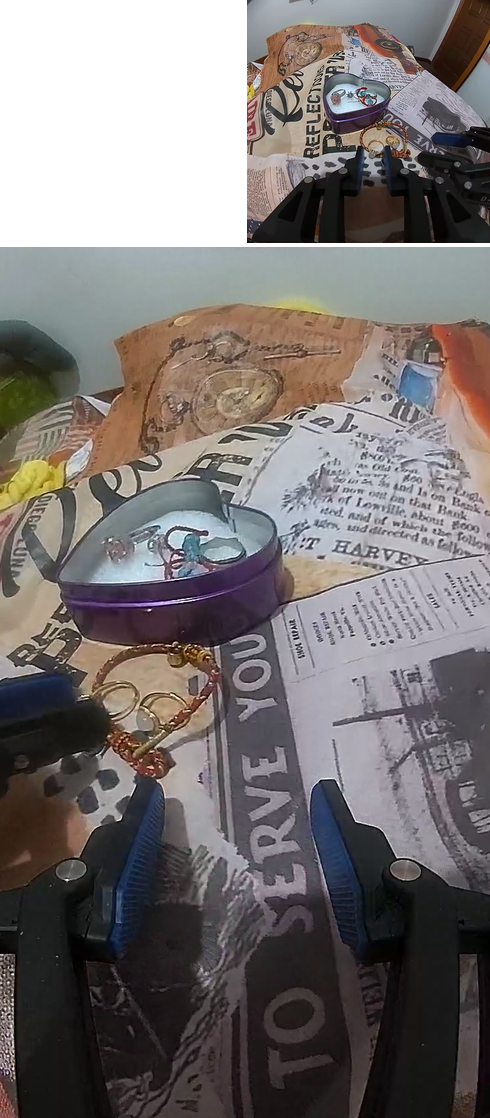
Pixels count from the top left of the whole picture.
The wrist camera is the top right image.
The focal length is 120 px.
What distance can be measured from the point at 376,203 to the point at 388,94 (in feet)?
0.455

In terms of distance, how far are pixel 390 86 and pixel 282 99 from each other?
216 mm

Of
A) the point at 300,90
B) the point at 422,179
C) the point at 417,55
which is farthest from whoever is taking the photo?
the point at 417,55

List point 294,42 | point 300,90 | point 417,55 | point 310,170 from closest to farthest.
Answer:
1. point 310,170
2. point 300,90
3. point 294,42
4. point 417,55

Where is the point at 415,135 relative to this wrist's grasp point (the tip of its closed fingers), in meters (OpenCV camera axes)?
(0.061, -0.013, 0.024)

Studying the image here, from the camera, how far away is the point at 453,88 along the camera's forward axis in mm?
958

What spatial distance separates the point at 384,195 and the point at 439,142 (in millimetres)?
105

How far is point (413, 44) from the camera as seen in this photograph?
4.724 ft

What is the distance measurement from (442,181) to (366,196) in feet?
0.228

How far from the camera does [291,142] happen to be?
134mm

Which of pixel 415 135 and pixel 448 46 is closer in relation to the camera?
pixel 415 135

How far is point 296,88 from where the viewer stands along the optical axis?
0.656 ft

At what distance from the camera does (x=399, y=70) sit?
26.7 cm

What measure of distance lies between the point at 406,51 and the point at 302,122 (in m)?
0.614

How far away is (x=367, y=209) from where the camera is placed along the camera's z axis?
0.272 feet

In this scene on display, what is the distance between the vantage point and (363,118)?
5.36 inches

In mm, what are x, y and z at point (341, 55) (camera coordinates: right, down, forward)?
(-75, -176, 267)

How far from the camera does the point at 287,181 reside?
3.54 inches

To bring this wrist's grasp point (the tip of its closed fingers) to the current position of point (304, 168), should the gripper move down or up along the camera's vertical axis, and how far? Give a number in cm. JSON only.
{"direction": "down", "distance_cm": 1.8}

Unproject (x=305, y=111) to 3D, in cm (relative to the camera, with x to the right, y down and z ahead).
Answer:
(-9.9, -1.5, 16.0)

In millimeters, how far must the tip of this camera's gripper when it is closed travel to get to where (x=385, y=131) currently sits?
36

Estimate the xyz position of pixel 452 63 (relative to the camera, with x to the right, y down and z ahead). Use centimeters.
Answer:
(134.7, -94.1, 130.4)

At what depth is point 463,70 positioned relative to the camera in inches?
45.54

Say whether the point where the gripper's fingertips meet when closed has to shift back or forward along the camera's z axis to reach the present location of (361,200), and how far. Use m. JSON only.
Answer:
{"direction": "back", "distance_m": 0.041}

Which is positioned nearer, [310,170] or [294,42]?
[310,170]

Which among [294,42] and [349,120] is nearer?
[349,120]

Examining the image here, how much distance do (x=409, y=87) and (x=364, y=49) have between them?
0.809 ft
